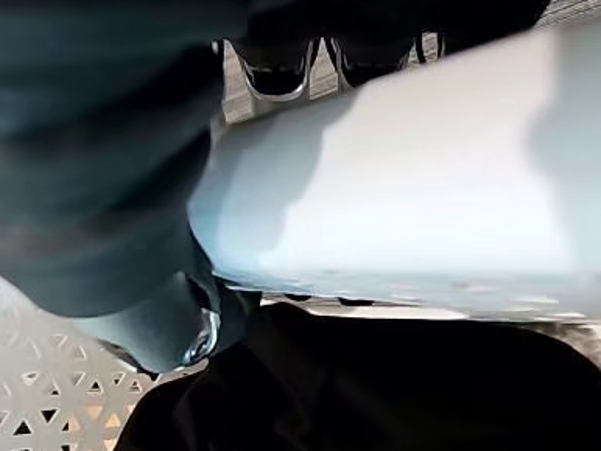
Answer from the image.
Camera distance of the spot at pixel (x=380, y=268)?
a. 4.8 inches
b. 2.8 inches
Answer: b. 2.8 inches
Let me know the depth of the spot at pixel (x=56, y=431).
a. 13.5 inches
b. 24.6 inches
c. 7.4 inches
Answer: c. 7.4 inches
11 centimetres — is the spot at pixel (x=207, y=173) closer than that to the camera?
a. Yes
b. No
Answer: a. Yes
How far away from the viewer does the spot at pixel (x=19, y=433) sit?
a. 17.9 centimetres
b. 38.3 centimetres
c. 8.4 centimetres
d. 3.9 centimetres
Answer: a. 17.9 centimetres
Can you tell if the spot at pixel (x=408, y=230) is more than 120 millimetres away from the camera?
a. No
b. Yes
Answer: a. No
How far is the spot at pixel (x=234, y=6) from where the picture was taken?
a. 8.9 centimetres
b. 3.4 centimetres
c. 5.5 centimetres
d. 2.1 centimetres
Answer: c. 5.5 centimetres
